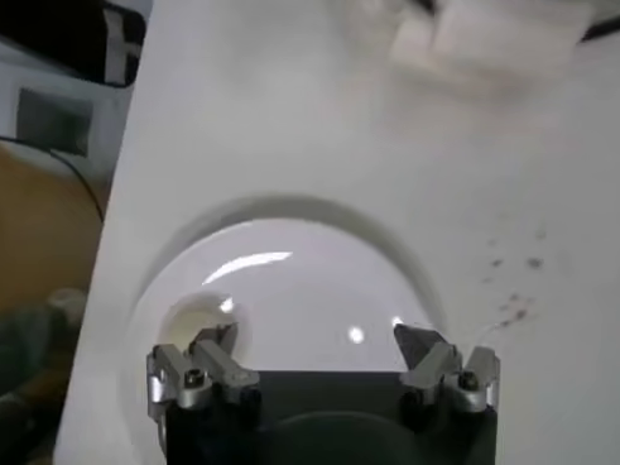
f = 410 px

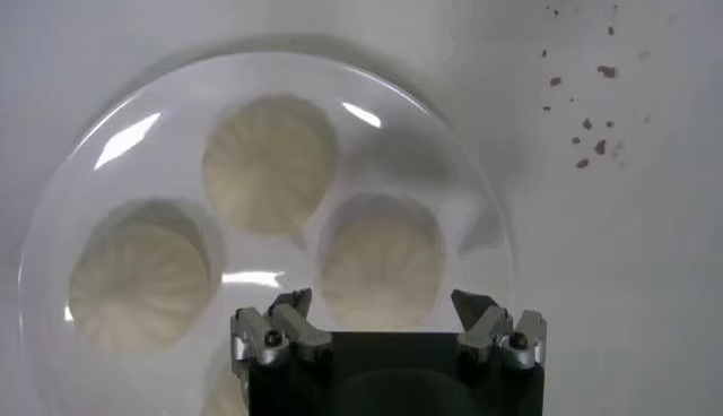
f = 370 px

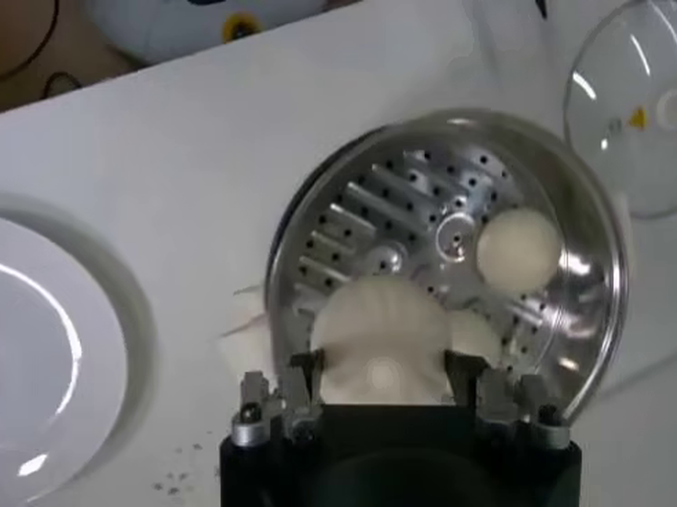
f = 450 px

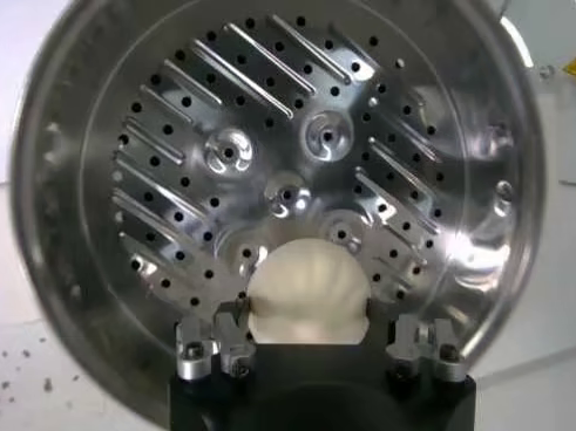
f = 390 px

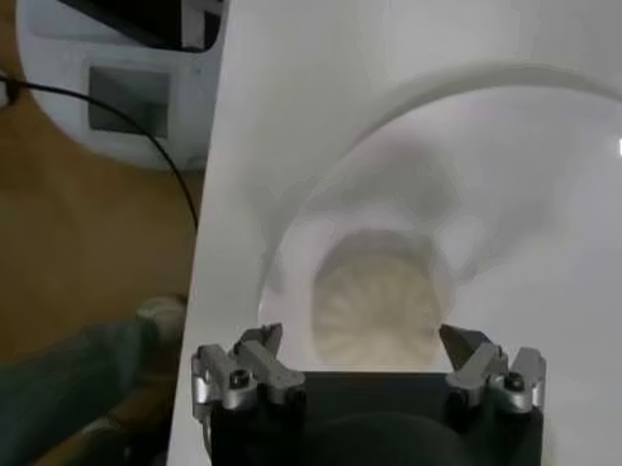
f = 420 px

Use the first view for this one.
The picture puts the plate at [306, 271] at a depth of 0.415 m.
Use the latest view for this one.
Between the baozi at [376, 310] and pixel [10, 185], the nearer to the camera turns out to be the baozi at [376, 310].
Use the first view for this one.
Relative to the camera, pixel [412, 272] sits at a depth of 0.431 m.
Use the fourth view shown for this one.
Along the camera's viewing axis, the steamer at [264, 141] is 0.277 m out.
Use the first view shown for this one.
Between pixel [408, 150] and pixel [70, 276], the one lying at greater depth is pixel [70, 276].
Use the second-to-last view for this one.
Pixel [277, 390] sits 0.135 m from the camera.
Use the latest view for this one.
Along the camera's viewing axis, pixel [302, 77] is 0.276 m out.
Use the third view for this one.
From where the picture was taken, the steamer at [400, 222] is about 0.399 m away.
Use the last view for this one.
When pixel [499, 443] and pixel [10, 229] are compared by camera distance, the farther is pixel [10, 229].
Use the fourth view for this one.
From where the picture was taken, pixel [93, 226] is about 0.256 m away.
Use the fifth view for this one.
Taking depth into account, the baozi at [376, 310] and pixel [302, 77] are 0.159 m apart.
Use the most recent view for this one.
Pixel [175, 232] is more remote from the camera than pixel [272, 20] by 0.811 m.
